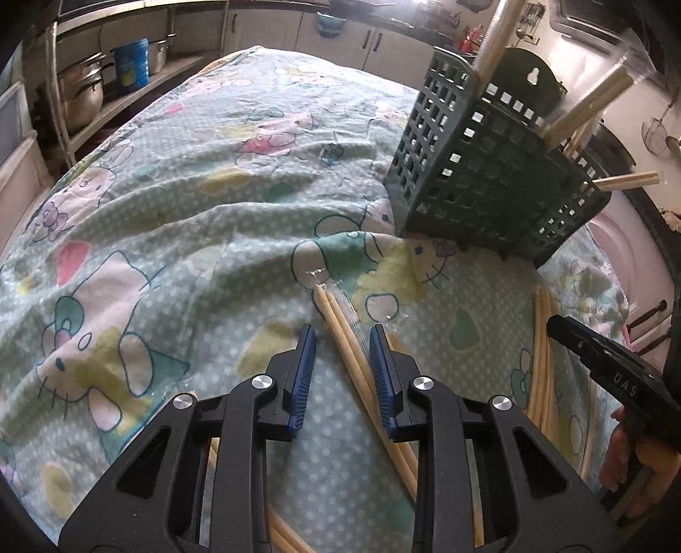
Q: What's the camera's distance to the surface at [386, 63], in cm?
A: approx. 113.9 cm
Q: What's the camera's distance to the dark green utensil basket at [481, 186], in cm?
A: approx. 14.3 cm
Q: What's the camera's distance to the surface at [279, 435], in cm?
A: approx. 6.3 cm
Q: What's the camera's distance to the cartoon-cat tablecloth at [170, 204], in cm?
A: approx. 13.7 cm
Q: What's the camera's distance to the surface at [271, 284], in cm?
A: approx. 12.9 cm
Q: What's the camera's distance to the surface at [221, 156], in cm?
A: approx. 17.6 cm
